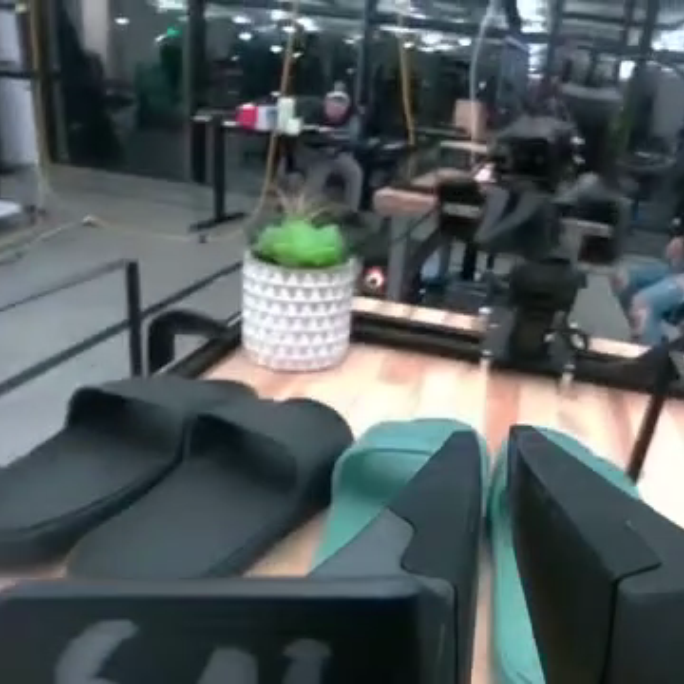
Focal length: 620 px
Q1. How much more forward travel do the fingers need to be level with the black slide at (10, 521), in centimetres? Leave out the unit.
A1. 18.1

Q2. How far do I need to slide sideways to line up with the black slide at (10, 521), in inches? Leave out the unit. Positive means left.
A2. 9.4

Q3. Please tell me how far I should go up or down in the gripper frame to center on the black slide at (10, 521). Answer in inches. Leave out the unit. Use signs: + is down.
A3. 5.7

